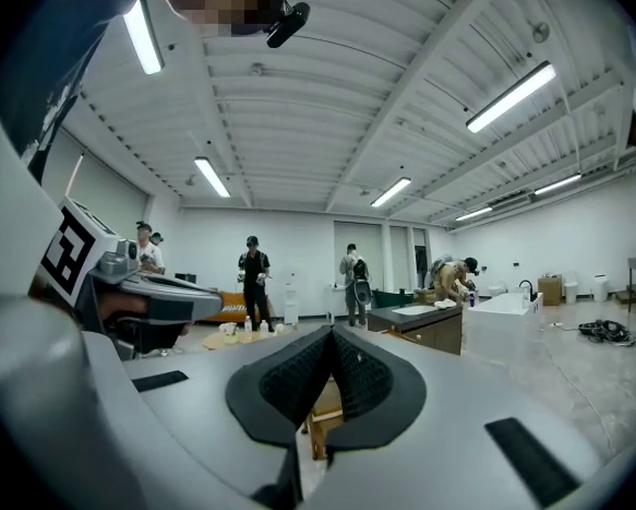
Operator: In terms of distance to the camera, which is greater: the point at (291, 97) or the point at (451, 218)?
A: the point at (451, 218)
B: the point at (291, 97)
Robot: A
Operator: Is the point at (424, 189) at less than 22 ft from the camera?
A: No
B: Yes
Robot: B
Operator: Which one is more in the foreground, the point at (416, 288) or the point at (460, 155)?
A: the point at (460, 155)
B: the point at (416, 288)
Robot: A
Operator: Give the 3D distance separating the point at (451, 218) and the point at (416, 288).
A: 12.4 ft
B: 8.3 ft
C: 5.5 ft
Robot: B
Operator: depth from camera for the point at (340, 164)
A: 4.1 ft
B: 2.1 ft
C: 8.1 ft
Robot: C
